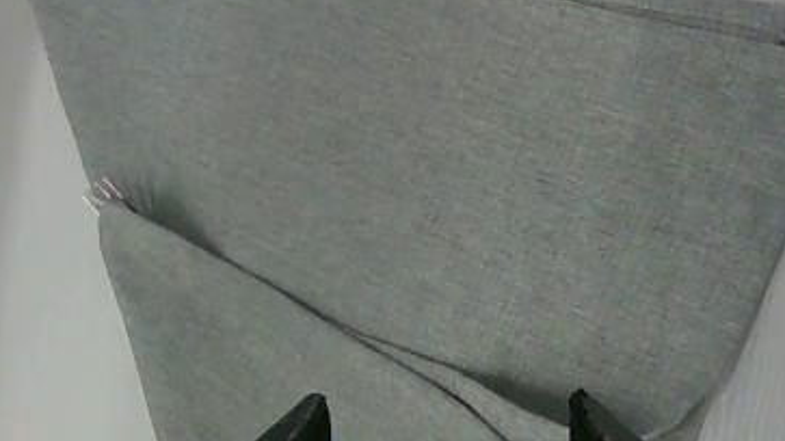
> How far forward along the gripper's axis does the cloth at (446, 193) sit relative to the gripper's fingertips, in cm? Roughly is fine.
19
